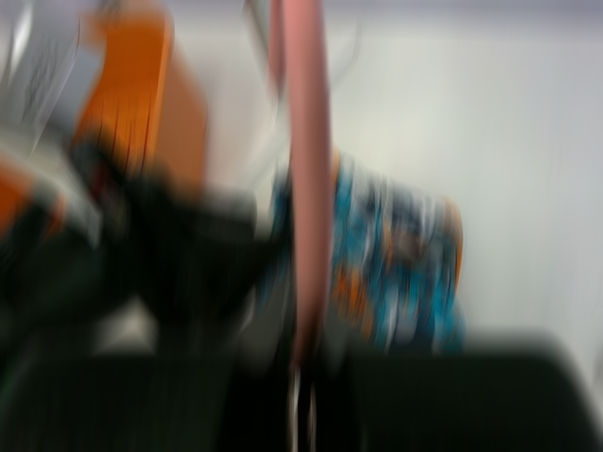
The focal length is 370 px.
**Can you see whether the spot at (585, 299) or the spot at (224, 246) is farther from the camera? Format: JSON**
{"answer": "spot at (585, 299)"}

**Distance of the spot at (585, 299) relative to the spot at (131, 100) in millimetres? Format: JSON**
{"answer_mm": 742}

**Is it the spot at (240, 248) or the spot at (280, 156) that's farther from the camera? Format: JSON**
{"answer": "spot at (280, 156)"}

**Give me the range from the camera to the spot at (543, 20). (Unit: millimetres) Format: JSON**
{"answer_mm": 584}

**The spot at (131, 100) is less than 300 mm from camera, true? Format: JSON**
{"answer": false}

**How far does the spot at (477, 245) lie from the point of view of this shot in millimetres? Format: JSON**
{"answer_mm": 465}

